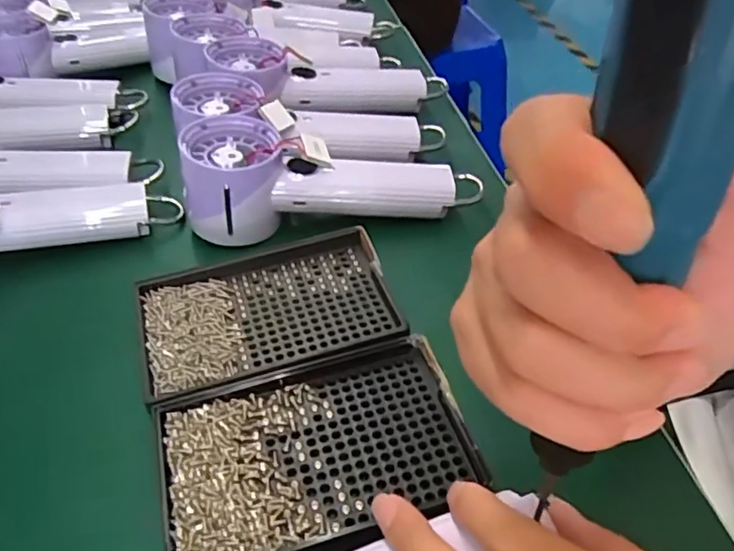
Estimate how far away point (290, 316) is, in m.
0.32
